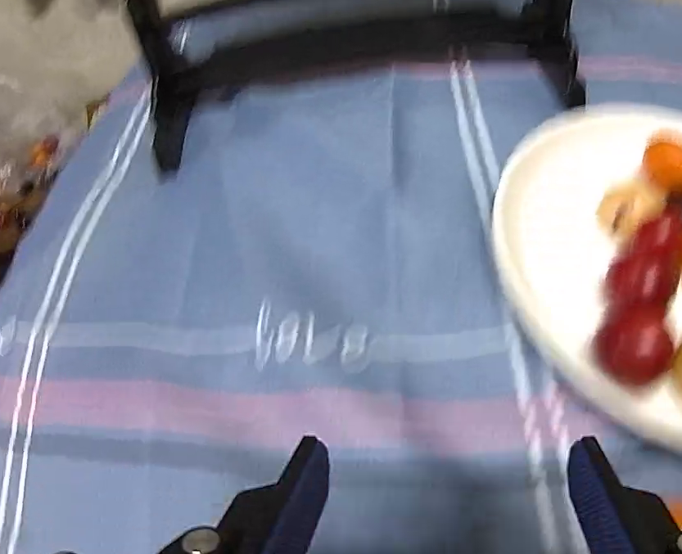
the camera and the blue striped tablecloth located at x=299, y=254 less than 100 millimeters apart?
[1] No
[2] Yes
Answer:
1
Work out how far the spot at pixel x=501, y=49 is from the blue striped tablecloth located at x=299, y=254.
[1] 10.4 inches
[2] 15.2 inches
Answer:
1
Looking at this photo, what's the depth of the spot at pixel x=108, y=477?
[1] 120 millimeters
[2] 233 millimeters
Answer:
2
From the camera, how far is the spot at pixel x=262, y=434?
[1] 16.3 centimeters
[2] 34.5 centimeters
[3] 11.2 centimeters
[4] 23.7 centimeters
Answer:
4
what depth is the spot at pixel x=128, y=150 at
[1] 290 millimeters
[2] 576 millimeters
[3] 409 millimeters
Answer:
3
